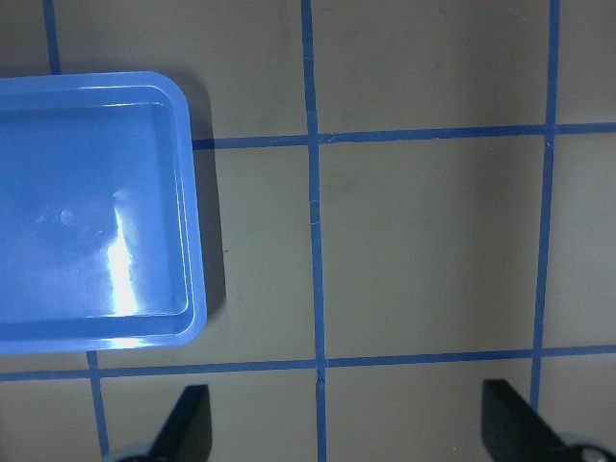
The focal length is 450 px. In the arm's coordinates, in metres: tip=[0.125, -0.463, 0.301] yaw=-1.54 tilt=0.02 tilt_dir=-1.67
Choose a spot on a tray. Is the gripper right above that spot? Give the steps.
Tray: at (101, 265)
Spot straight below the gripper: (317, 253)
Error right in the picture ≈ -0.224 m
Error up in the picture ≈ -0.008 m
Picture right, in the arm's axes = (cos(yaw), sin(yaw)) = (cos(-1.54), sin(-1.54)) = (0.031, -1.000)
Picture up, in the arm's axes = (-sin(yaw), cos(yaw)) = (1.000, 0.031)
Move = error right × picture right + error up × picture up = -0.224 × (0.031, -1.000) + (-0.008) × (1.000, 0.031) = (-0.015, 0.224) m
Target = tip + move = (0.125, -0.463) + (-0.015, 0.224) = (0.110, -0.239) m
Distance to move = √((-0.015)² + 0.224²) = 0.225 m
Lined up (within 0.02 m)? 0.225 ≥ 0.02, so no
